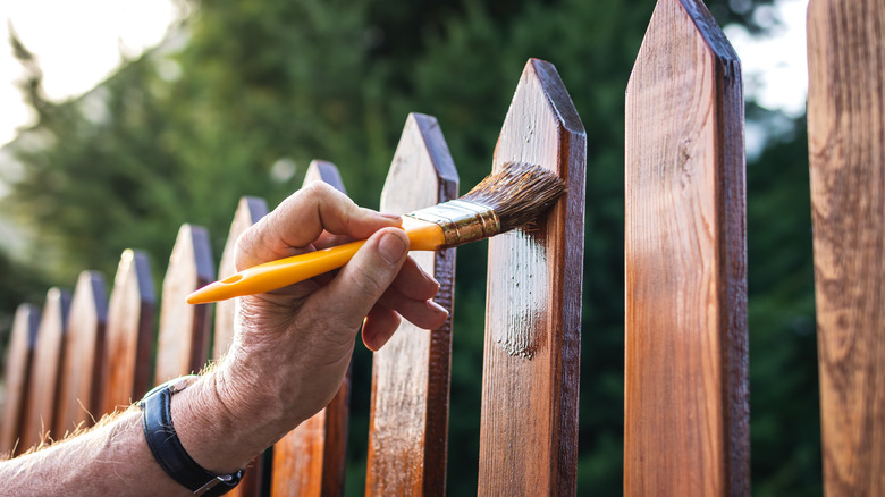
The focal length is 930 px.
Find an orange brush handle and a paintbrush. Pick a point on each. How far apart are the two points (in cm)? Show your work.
Orange brush handle: at (303, 267), depth ≈ 50.9 cm
Paintbrush: at (422, 232), depth ≈ 52.0 cm
Gap in the image plane ≈ 6.8 cm
Depth gap = 52.0 − 50.9 = 1.1 cm
Straight-line distance = √(gap in the image plane² + depth gap²) = √(6.8² + 1.1²) = 6.9 cm
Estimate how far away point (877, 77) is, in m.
0.448
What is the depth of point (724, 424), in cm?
47.4
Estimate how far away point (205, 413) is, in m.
0.589
